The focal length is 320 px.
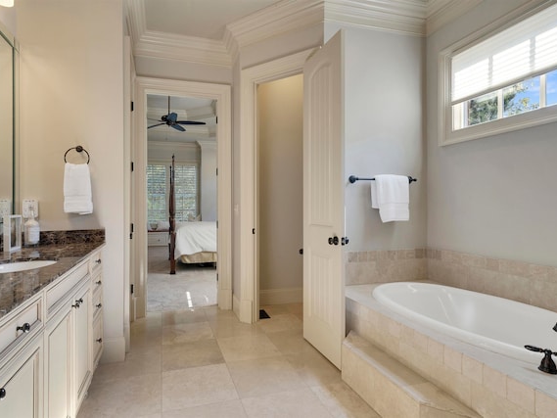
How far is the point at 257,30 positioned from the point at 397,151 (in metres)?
1.73

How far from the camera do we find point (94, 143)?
2.36 m

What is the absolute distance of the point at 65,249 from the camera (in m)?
2.03

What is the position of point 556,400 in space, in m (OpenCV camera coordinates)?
(0.97, 0.67, 1.14)

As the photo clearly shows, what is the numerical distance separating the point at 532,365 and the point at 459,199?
5.15 ft

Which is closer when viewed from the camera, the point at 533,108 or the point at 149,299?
the point at 533,108

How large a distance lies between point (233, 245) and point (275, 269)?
61cm

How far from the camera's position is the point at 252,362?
241 centimetres

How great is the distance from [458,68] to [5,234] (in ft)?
11.5

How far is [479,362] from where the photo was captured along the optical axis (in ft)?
4.67

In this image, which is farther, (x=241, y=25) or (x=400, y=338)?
(x=241, y=25)

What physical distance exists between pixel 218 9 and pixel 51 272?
2.55 meters

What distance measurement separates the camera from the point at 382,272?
2835 mm

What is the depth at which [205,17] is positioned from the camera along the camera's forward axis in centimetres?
295

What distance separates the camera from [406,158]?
9.61ft

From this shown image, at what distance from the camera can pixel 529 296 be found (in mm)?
2164

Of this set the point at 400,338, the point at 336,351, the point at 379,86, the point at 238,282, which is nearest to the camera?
the point at 400,338

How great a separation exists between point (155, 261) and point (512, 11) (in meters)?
6.37

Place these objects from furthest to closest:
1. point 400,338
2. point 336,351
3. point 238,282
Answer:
1. point 238,282
2. point 336,351
3. point 400,338

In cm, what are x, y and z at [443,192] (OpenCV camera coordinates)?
(144, -14, 282)

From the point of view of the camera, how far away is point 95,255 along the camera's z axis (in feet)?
6.93

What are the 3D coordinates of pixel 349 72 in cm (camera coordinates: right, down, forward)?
(61, -117, 276)

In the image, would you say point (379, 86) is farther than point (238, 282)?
No
